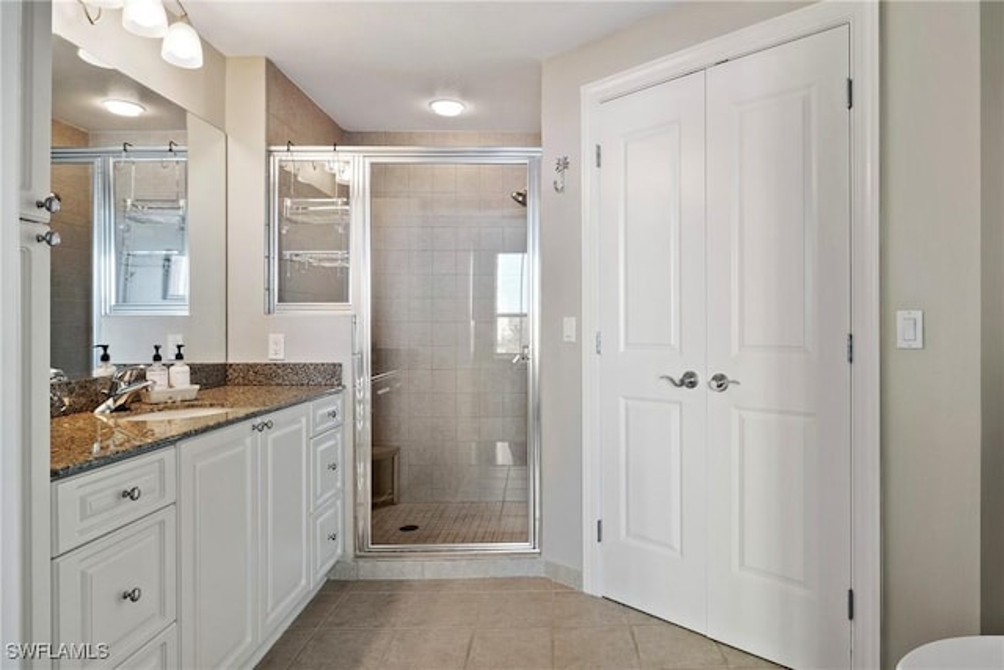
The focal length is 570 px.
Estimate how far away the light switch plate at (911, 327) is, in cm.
170.2
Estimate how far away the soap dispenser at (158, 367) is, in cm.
218.8
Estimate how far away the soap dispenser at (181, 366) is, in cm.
225.4
